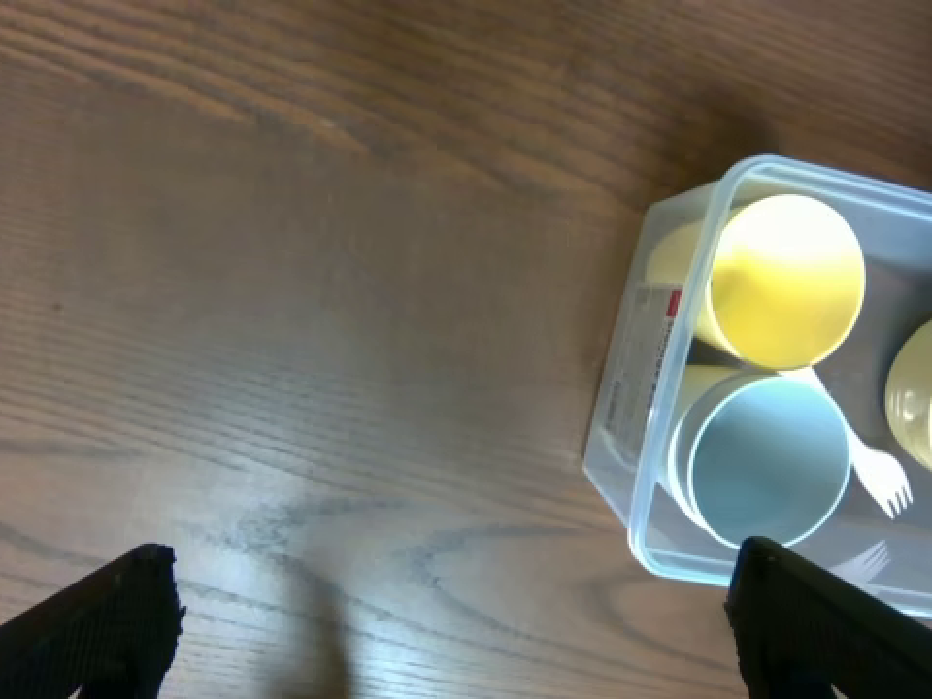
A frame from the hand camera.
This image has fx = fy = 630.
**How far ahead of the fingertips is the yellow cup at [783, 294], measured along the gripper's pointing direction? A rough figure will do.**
The approach-axis offset between the TCP and the yellow cup at [783, 294] is 22 cm.

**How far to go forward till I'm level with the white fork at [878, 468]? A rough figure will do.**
To be level with the white fork at [878, 468], the gripper must still advance 25 cm.

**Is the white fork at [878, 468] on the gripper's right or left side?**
To bring the tool in line with the white fork at [878, 468], nudge it right.

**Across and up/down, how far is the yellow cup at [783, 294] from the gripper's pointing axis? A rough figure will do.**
To line the gripper up with the yellow cup at [783, 294] in its own frame, it should move 17 cm right and 4 cm down.

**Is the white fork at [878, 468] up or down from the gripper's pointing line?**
To aim directly at the white fork at [878, 468], the end effector must shift, in its own frame, down.

